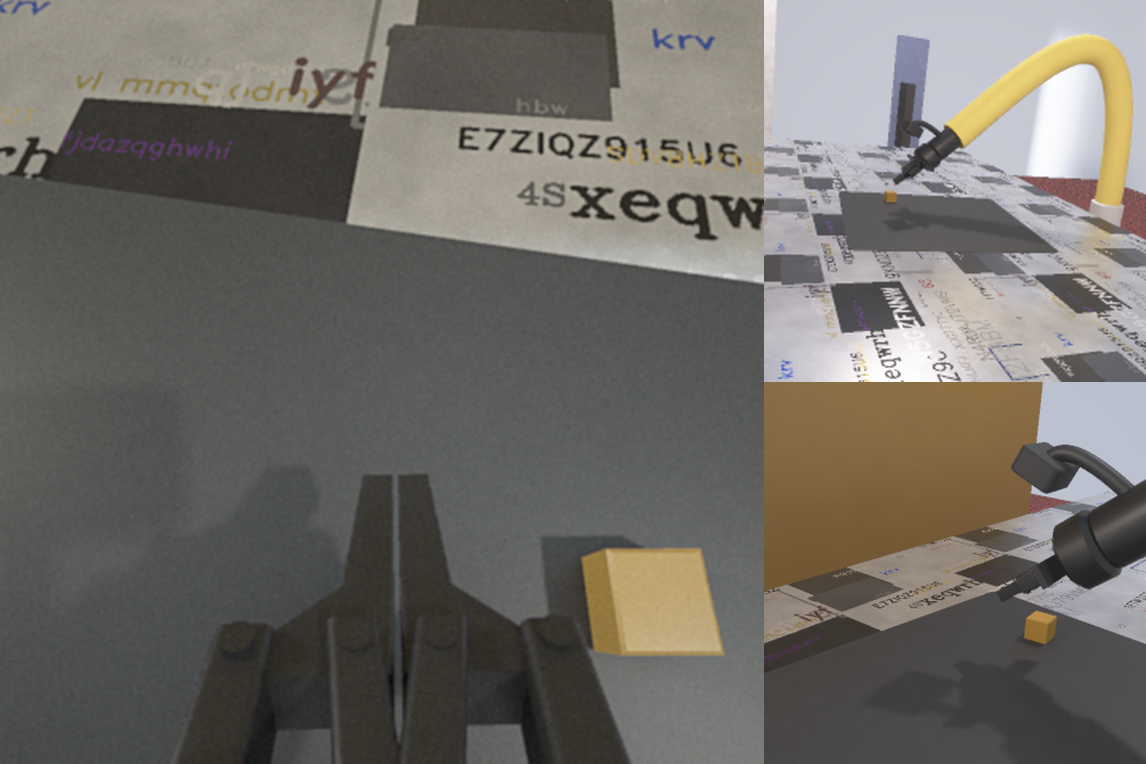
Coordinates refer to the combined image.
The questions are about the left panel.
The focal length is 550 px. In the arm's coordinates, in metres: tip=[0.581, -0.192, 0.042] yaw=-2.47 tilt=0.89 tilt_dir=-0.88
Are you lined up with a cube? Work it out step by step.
Cube: at (649, 603)
Where the gripper would land, going straight down: (401, 540)
Offset right in the image ≈ 0.060 m
Offset up in the image ≈ -0.019 m
Image right, in the arm's axes = (cos(yaw), sin(yaw)) = (cos(-2.47), sin(-2.47)) = (-0.783, -0.622)
Image up, in the arm's axes = (-sin(yaw), cos(yaw)) = (0.622, -0.783)
Move = offset right × image right + offset up × image up = 0.060 × (-0.783, -0.622) + (-0.019) × (0.622, -0.783) = (-0.059, -0.022) m
Target = tip + move = (0.581, -0.192) + (-0.059, -0.022) = (0.522, -0.214) m
Length of the move = √((-0.059)² + (-0.022)²) = 0.063 m
Lined up (within 0.02 m)? 0.063 ≥ 0.02, so no
